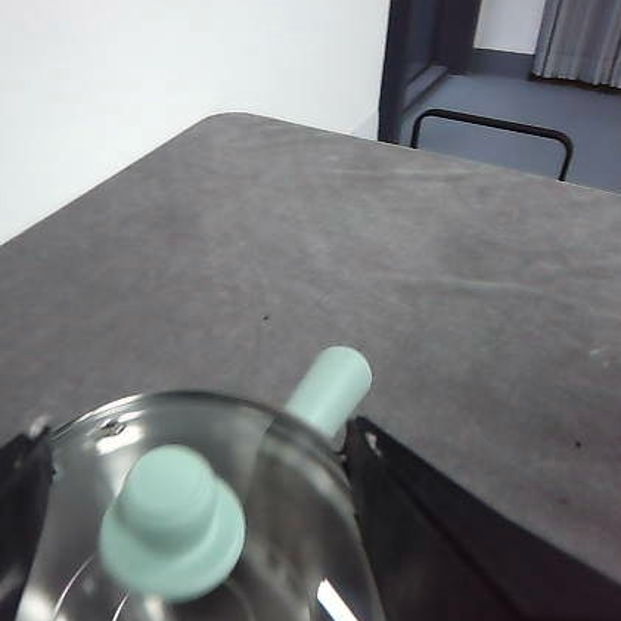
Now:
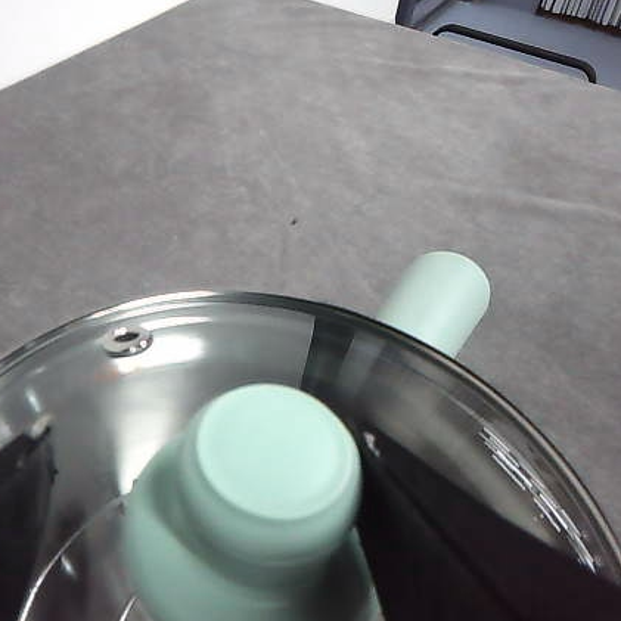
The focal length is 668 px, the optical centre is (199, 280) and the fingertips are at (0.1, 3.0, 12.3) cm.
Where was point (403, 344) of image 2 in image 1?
[284, 421]
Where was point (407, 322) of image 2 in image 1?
[302, 403]
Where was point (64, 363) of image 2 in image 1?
[71, 445]
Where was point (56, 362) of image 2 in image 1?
[67, 445]
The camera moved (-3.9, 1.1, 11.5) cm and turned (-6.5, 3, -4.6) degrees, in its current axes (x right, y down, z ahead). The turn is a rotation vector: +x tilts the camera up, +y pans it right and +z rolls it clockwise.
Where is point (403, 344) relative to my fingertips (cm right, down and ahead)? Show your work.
Same point in image 1: (284, 421)
Lens distortion: small
Without the rotation = (284, 421) rotated by (6.5, -3, 4.6) degrees = (239, 348)
Disparity in x = 239 - 403 = -164 px
Pixels from centre = 239 - 199 = 40 px
Depth = (focal length * move right - pixels from centre * move ahead) / disparity = (668 * (-3.9) - 40 * 11.5) / (-164) = (-2605.2 - 460) / (-164) = -3065.2 / (-164) = 18.7 cm
Right of the camera = (x - centre x) * depth / focal length = (403 - 199) * 18.7 / 668 = 5.7 cm
Down from the camera = (y - centre y) * depth / focal length = (344 - 280) * 18.7 / 668 = 1.8 cm
From the fingertips = (right, down, depth) - fingertips = (5.7, 1.8, 18.7) - (0.1, 3.0, 12.3) = (5.6, -1.2, 6.4) cm
Would closing now pinch that exact spot? no
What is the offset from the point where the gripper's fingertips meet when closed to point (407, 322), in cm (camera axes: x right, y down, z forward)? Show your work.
Same point in image 1: (302, 403)
Lens distortion: small
Without the rotation = (302, 403) rotated by (6.5, -3, 4.6) degrees = (258, 332)
Disparity in x = 258 - 407 = -149 px
Pixels from centre = 258 - 199 = 59 px
Depth = (focal length * move right - pixels from centre * move ahead) / disparity = (668 * (-3.9) - 59 * 11.5) / (-149) = (-2605.2 - 678.5) / (-149) = -3283.7 / (-149) = 22.0 cm
Right of the camera = (x - centre x) * depth / focal length = (407 - 199) * 22.0 / 668 = 6.9 cm
Down from the camera = (y - centre y) * depth / focal length = (322 - 280) * 22.0 / 668 = 1.4 cm
From the fingertips = (right, down, depth) - fingertips = (6.9, 1.4, 22.0) - (0.1, 3.0, 12.3) = (6.8, -1.6, 9.7) cm
Would closing now pinch that exact spot? no
